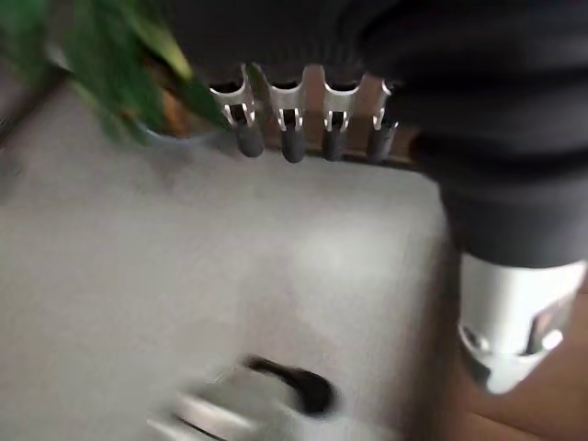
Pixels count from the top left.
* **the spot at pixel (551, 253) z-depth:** 9.0 cm
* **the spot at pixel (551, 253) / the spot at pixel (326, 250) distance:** 56.9 cm
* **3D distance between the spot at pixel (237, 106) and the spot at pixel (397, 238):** 58.0 cm
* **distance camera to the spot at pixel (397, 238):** 64.9 cm
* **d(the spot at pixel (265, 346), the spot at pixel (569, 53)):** 62.9 cm
